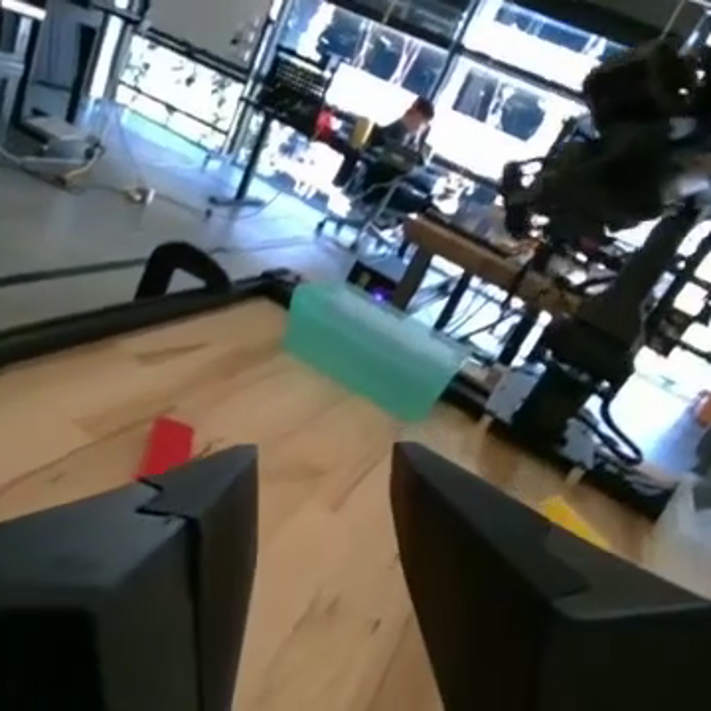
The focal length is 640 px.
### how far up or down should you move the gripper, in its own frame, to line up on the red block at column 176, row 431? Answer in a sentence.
It's 5.8 inches down in the gripper's frame.

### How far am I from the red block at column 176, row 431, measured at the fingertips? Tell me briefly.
Something like 14.0 inches.

